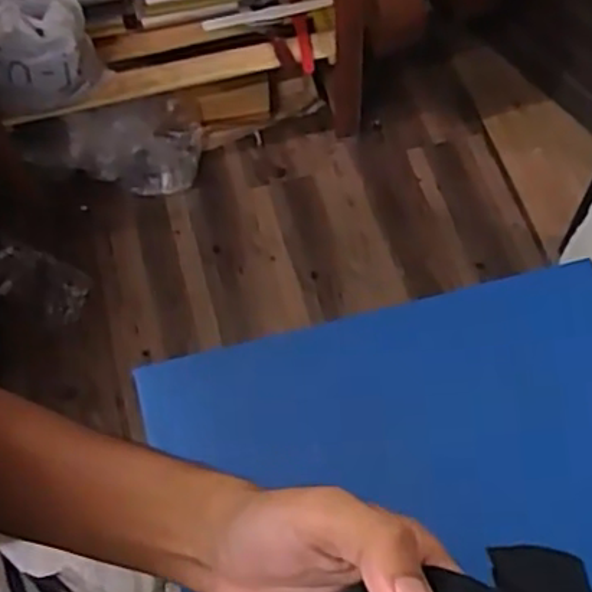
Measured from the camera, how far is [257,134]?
1.99 m

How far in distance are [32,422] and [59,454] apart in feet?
0.09

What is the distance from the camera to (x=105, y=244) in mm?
1837

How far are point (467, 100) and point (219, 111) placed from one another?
1.966 ft

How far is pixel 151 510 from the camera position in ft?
1.22

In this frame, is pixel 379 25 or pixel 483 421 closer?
pixel 483 421

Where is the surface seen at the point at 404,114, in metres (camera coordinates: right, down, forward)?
(0.255, -0.428, 1.955)

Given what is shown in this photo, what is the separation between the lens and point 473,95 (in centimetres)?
206.4

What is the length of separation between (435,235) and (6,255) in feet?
3.17

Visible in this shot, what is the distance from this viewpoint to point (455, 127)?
1.97m

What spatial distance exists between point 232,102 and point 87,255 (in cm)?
50.4

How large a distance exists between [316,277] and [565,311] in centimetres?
100.5

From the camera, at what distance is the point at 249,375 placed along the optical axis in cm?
82.4

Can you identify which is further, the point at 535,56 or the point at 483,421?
the point at 535,56

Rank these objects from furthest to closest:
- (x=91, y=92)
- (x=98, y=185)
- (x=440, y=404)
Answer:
(x=98, y=185), (x=91, y=92), (x=440, y=404)

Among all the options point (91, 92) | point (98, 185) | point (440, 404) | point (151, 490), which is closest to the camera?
point (151, 490)

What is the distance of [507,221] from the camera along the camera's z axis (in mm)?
1867

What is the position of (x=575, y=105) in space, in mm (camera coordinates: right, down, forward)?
(703, -478, 2083)

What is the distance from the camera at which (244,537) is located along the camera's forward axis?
0.31 metres

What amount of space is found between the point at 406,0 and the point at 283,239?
1.874 feet

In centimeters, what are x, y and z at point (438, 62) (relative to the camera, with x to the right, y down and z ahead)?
(31.8, -52.1, 185.3)

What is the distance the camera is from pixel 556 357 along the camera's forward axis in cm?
83.5

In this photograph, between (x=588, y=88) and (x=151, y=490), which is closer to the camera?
(x=151, y=490)
